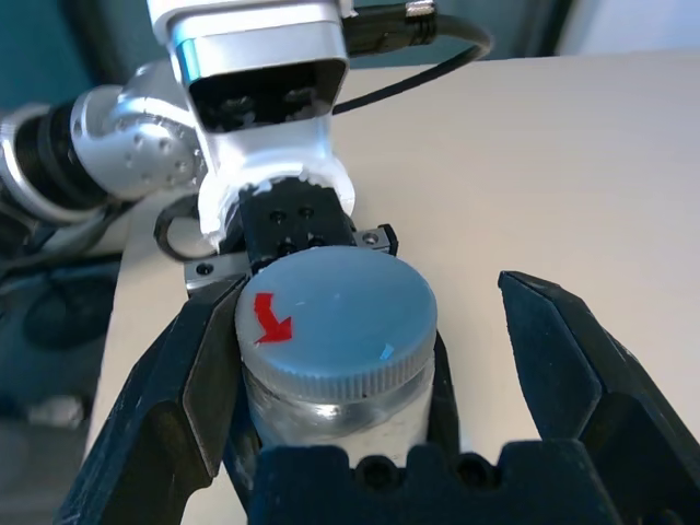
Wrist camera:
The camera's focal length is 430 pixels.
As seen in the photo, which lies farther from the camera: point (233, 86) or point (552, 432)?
point (233, 86)

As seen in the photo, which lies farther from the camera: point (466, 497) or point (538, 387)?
point (538, 387)

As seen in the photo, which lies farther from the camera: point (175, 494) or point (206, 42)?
point (206, 42)

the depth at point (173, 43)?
about 11.7 centimeters

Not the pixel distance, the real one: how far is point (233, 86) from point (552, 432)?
about 11.8 centimeters

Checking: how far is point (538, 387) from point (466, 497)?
about 5.3 centimeters

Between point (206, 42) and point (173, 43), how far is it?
about 1.2 centimeters

